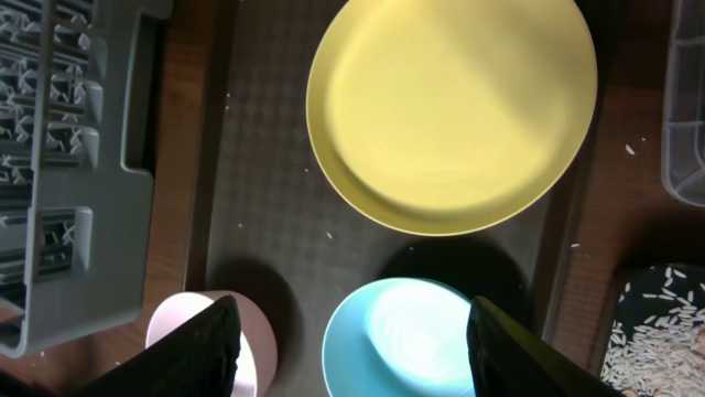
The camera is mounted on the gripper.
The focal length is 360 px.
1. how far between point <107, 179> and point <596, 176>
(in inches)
15.3 inches
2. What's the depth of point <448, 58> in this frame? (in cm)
24.4 centimetres
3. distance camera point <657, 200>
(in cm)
20.6 centimetres
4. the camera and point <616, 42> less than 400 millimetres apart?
yes
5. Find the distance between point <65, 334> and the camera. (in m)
0.318 metres
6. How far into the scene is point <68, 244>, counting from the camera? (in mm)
312 millimetres
